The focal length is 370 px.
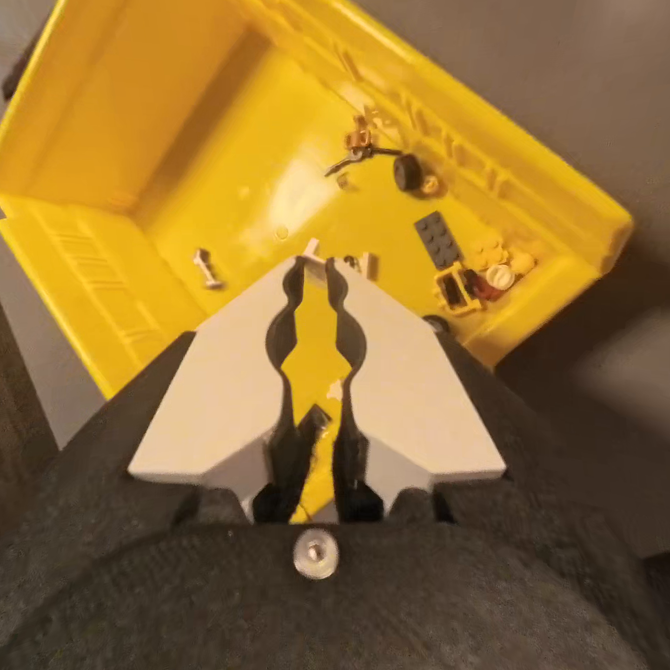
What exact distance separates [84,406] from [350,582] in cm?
39.9

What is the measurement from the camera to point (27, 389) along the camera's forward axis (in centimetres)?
154.5

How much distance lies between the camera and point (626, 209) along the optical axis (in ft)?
0.625

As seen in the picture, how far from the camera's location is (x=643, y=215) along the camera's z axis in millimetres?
189

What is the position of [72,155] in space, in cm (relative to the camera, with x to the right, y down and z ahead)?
(-18.7, -12.9, 24.6)

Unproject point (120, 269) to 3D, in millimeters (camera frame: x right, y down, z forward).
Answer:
(-157, -50, 262)

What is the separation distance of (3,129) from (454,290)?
293 mm

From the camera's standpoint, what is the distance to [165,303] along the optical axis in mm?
272

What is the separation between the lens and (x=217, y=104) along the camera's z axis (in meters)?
0.268

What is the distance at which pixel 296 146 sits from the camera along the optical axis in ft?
0.818

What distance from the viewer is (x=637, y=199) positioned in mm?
189

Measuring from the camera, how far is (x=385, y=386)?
8.3 cm

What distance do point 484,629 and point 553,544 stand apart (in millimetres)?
19

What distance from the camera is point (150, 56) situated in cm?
22.9

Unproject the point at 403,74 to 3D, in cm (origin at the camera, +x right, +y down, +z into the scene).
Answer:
(2.6, -10.2, 13.6)

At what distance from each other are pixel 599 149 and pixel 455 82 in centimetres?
12.0

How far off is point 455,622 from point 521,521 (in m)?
0.020

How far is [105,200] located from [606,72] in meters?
0.344
